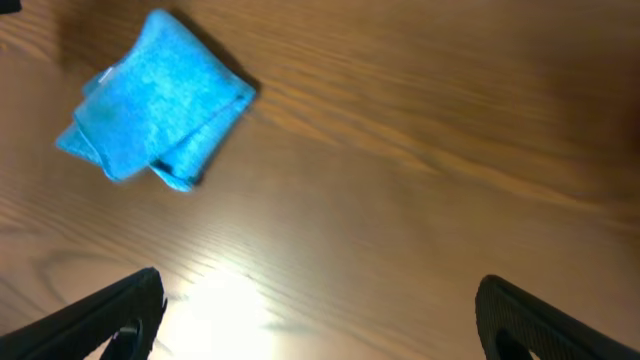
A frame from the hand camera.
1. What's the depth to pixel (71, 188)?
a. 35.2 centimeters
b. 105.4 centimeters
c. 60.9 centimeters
a. 35.2 centimeters
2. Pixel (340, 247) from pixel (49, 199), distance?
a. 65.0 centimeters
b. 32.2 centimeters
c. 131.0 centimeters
b. 32.2 centimeters
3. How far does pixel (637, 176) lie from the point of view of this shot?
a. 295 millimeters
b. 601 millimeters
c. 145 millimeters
a. 295 millimeters
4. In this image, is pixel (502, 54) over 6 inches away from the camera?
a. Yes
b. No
a. Yes
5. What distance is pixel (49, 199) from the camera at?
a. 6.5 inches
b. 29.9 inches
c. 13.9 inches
c. 13.9 inches
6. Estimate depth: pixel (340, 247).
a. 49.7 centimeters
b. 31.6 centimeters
b. 31.6 centimeters
